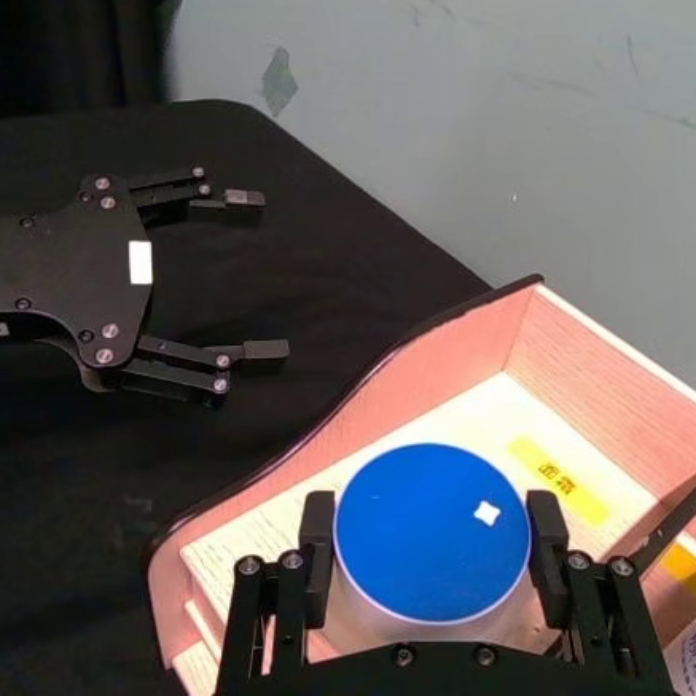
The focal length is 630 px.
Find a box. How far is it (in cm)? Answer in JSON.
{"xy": [598, 394], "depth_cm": 27.5}
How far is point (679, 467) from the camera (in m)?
0.254
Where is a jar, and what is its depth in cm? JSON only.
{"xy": [427, 532], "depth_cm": 14.7}
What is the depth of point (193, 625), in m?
0.250
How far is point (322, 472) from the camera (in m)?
0.249
